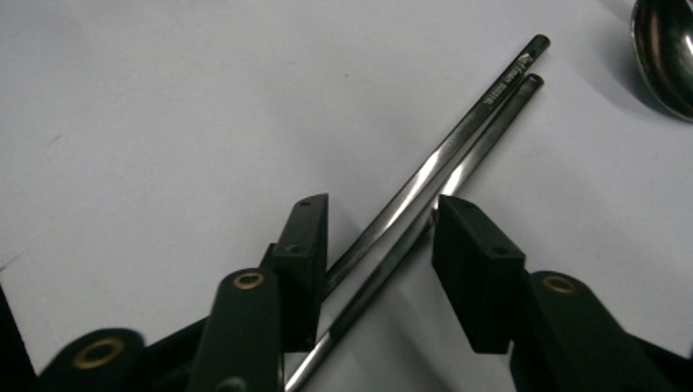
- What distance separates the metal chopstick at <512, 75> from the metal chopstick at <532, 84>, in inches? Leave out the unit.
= 0.3
